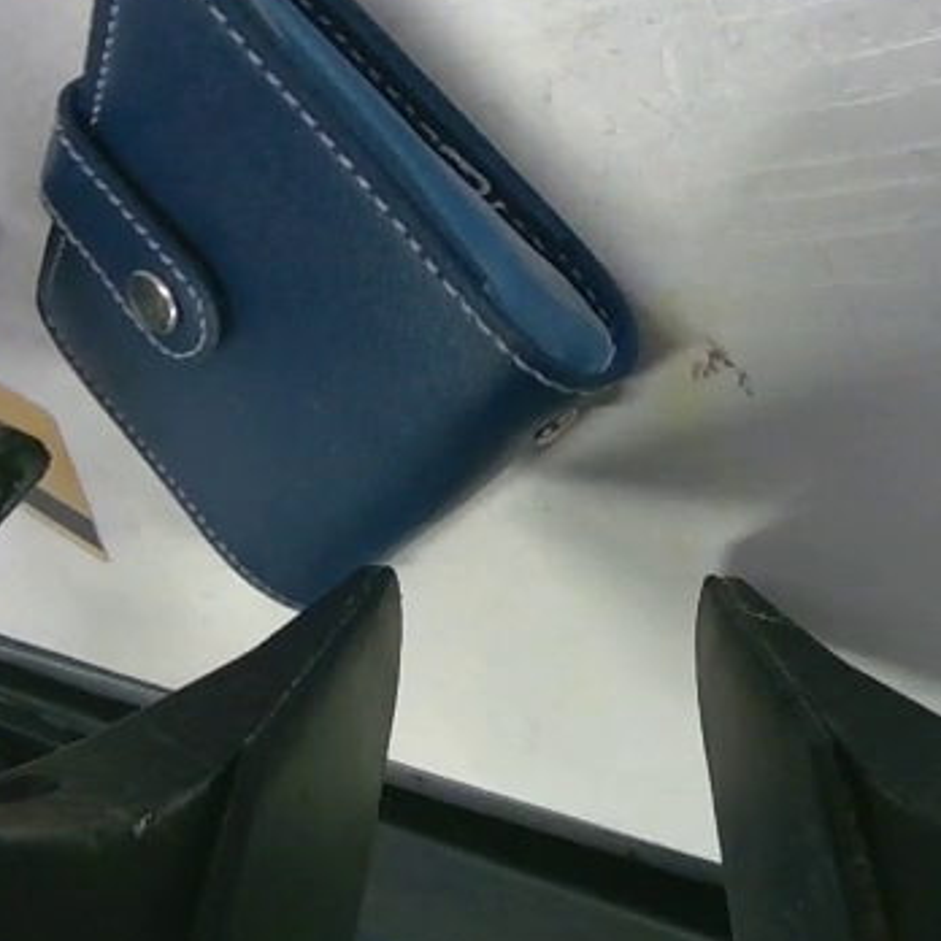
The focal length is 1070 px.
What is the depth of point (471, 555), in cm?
18.3
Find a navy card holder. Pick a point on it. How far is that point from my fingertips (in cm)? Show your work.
Where the fingertips would meet: pixel (546, 587), depth ≈ 14.9 cm
Navy card holder: pixel (317, 301), depth ≈ 13.5 cm
Ahead = object depth - fingertip depth = 13.5 - 14.9 = -1.4 cm
Right of the fingertips ≈ -2.9 cm
Down from the fingertips ≈ -3.8 cm
Straight-line distance = √(ahead² + right² + down²) = √((-1.4)² + (-2.9)² + (-3.8)²) = 5.0 cm
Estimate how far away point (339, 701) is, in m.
0.108
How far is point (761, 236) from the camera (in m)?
0.114
